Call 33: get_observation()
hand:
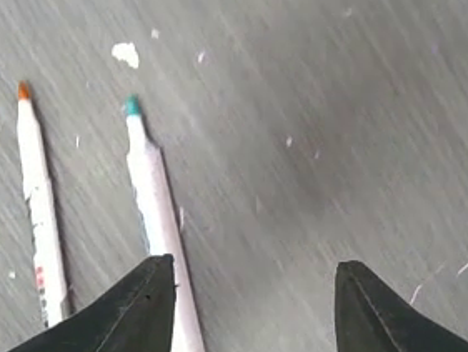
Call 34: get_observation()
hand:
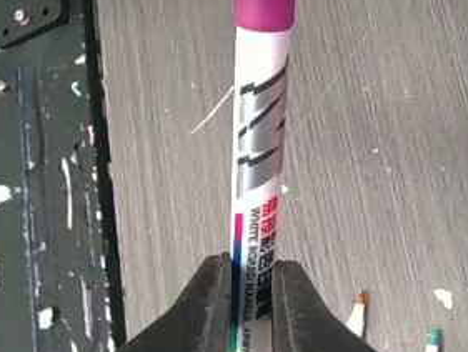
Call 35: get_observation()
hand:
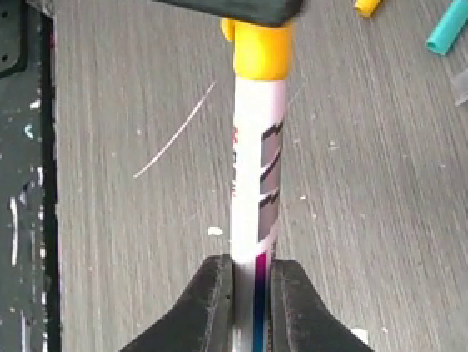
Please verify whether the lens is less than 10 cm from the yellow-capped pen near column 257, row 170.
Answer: No.
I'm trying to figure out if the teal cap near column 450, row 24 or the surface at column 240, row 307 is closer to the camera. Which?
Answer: Going with the surface at column 240, row 307.
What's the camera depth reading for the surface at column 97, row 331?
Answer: The surface at column 97, row 331 sits about 40.3 cm away.
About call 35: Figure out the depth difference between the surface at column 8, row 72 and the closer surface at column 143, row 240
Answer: It's 9.5 cm farther away.
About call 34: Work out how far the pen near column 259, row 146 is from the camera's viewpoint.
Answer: Roughly 12.5 cm from the viewpoint.
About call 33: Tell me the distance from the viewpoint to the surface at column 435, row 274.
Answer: That's 25.0 cm.
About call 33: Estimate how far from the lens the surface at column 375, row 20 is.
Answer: Its depth is about 23.8 cm.
